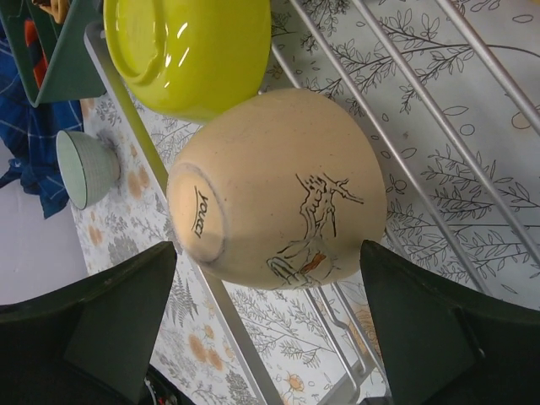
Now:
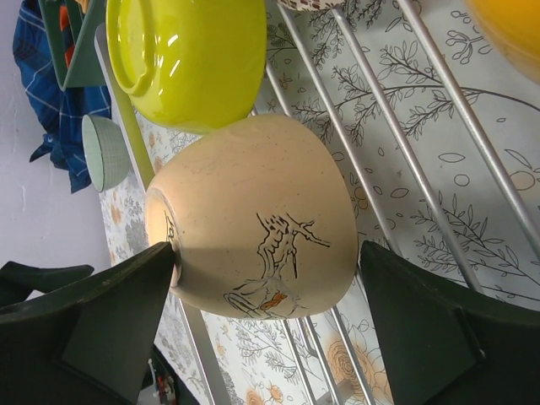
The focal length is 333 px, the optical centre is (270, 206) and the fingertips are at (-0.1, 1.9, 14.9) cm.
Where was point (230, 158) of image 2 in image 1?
[261, 126]
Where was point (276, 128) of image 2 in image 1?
[296, 98]
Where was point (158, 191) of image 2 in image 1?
[189, 166]
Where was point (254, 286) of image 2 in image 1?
[297, 247]
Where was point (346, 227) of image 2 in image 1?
[376, 184]
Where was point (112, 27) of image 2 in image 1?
[110, 16]
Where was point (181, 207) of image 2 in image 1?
[220, 175]
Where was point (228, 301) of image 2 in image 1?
[270, 267]
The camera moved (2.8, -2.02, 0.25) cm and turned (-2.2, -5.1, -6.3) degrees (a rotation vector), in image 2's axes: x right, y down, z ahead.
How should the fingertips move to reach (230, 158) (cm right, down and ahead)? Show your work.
Same point in image 1: (261, 126)
Lens distortion: small
Corrected for the turn = (261, 126) rotated by (2.2, 5.1, 6.3) degrees = (300, 113)
Parallax in x = 300 − 230 = 70 px
Pixels from centre = 300 − 270 = 30 px
Depth = (focal length × move right − pixels from centre × move ahead) / parallax = (333 × 2.8 − 30 × 0.25) / 70 = (932.4 − 7.5) / 70 = 924.9 / 70 = 13.2 cm
Right of the camera = (x − centre x) × depth / focal length = (230 − 270) × 13.2 / 333 = -1.6 cm
Down from the camera = (y − centre y) × depth / focal length = (158 − 206) × 13.2 / 333 = -1.9 cm
Offset = (right, down, depth) − fingertips = (-1.6, -1.9, 13.2) − (-0.1, 1.9, 14.9) = (-1.5, -3.8, -1.7) cm
Between the fingers? no
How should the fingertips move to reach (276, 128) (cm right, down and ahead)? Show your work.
Same point in image 1: (296, 98)
Lens distortion: small
Corrected for the turn = (296, 98) rotated by (2.2, 5.1, 6.3) degrees = (339, 87)
Parallax in x = 339 − 276 = 63 px
Pixels from centre = 339 − 270 = 69 px
Depth = (focal length × move right − pixels from centre × move ahead) / parallax = (333 × 2.8 − 69 × 0.25) / 63 = (932.4 − 17.25) / 63 = 915.15 / 63 = 14.5 cm
Right of the camera = (x − centre x) × depth / focal length = (276 − 270) × 14.5 / 333 = 0.3 cm
Down from the camera = (y − centre y) × depth / focal length = (128 − 206) × 14.5 / 333 = -3.4 cm
Offset = (right, down, depth) − fingertips = (0.3, -3.4, 14.5) − (-0.1, 1.9, 14.9) = (0.4, -5.3, -0.4) cm
Between the fingers? no
